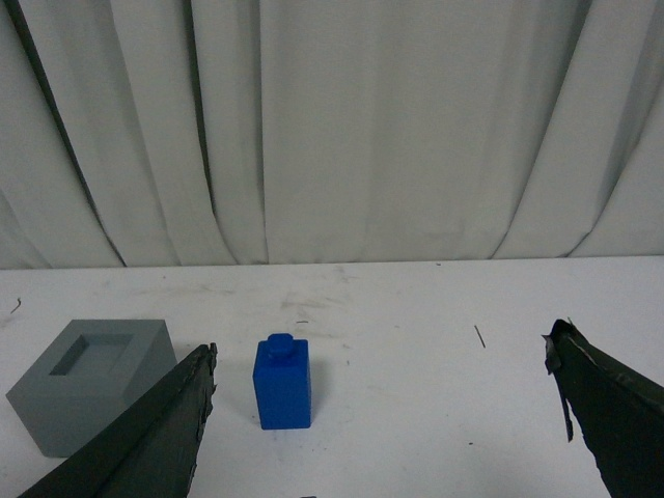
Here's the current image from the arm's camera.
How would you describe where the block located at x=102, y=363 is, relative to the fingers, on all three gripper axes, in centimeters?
20.8 cm to the left, 19.0 cm down, 18.3 cm forward
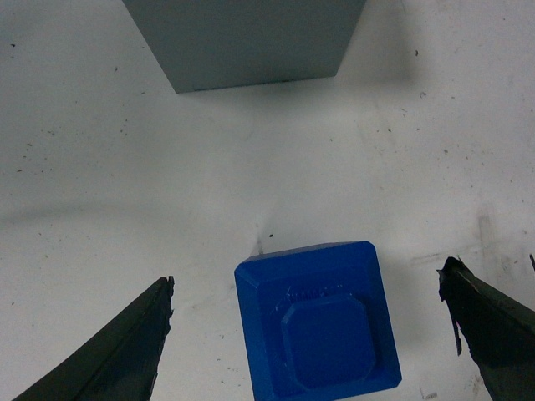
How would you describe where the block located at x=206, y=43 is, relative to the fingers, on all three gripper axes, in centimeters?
3.5 cm to the left, 5.8 cm up, 8.3 cm forward
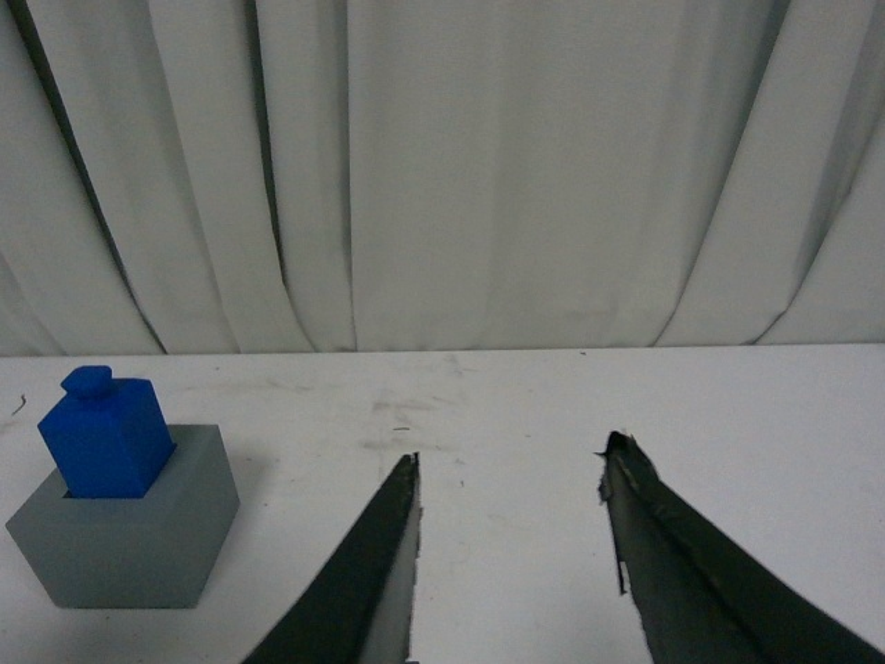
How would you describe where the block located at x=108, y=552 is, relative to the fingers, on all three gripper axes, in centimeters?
20.6 cm to the left, 20.1 cm down, 13.9 cm forward
